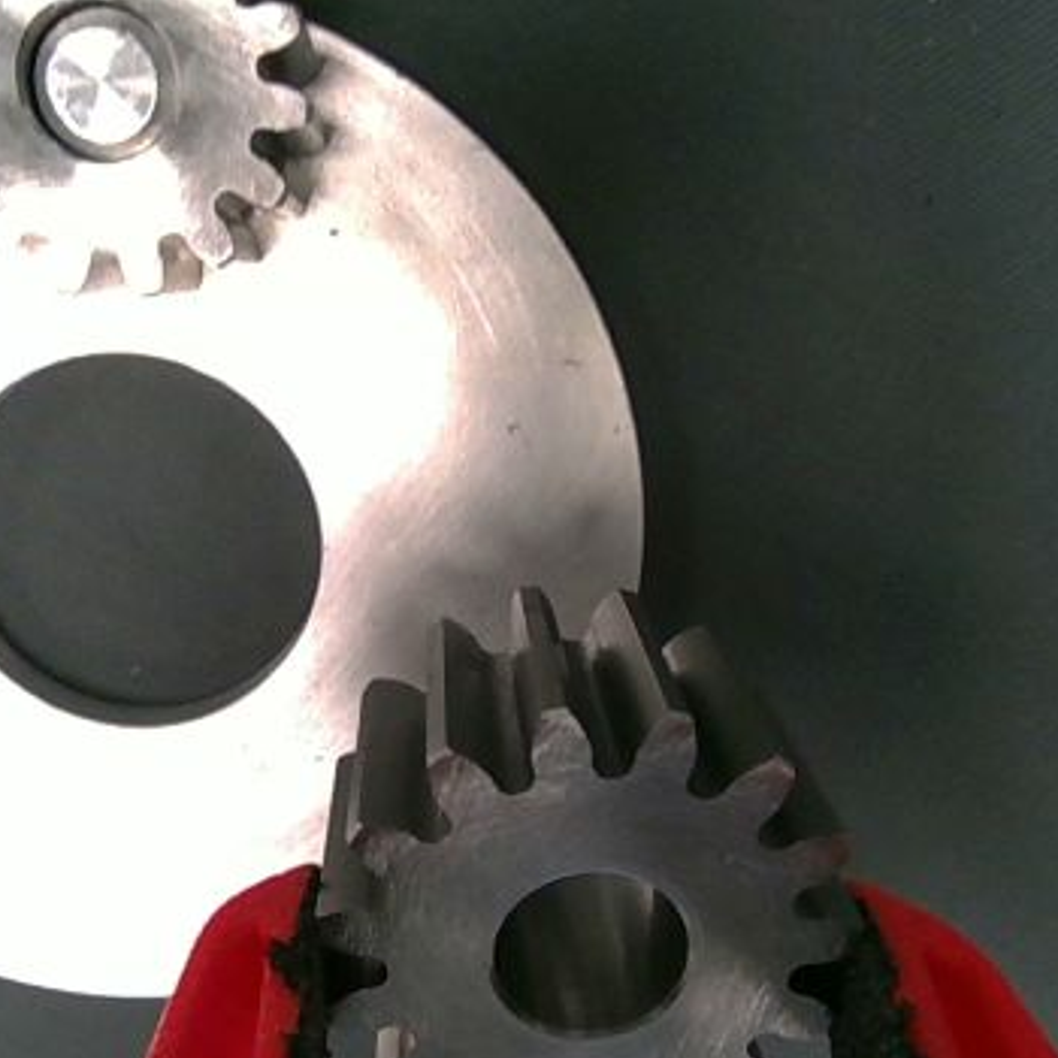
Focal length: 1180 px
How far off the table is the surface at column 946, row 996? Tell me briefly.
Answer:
Its height is 8.9 centimeters.
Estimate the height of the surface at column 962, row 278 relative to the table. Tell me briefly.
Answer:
It's 0.0 centimeters up.
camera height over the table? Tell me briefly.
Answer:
It's 15.7 centimeters up.
